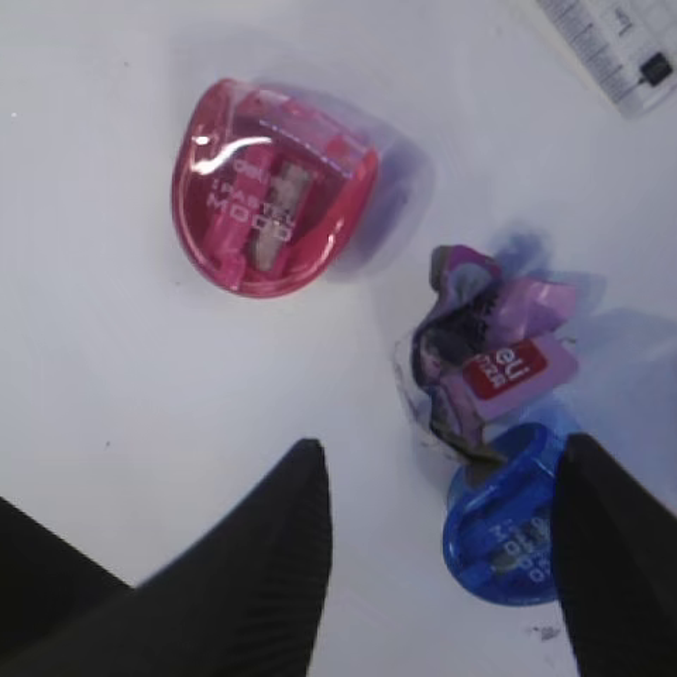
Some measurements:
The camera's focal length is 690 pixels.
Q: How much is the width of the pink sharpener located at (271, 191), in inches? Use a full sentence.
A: To grasp the pink sharpener located at (271, 191), the gripper must open about 1.5 inches.
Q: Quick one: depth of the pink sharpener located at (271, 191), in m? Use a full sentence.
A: The z-distance from the camera to the pink sharpener located at (271, 191) is 0.138 metres.
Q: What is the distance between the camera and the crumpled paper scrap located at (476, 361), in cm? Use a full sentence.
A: The crumpled paper scrap located at (476, 361) has a depth from the camera of 13.5 centimetres.
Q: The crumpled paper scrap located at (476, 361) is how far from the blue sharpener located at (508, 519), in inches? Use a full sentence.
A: The blue sharpener located at (508, 519) and the crumpled paper scrap located at (476, 361) are 1.7 inches apart.
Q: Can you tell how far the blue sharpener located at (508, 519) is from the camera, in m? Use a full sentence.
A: The depth of the blue sharpener located at (508, 519) is 0.156 metres.
